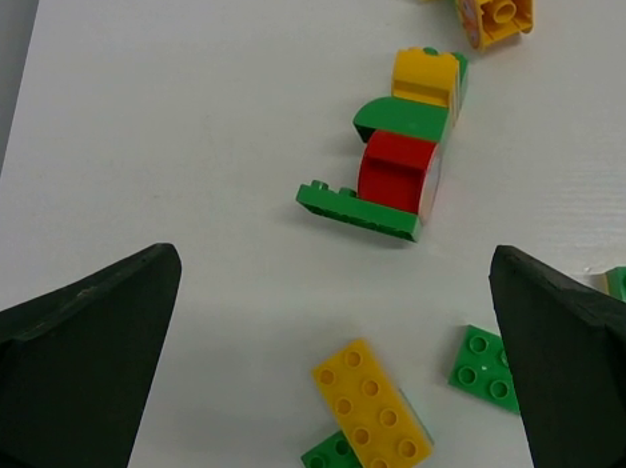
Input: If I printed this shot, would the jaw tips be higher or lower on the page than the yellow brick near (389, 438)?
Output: Higher
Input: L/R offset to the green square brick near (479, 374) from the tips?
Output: 6.9 cm right
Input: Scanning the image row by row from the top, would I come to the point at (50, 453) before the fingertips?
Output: No
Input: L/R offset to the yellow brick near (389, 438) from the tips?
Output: 2.4 cm right
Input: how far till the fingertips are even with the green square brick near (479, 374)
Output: About 1.3 cm
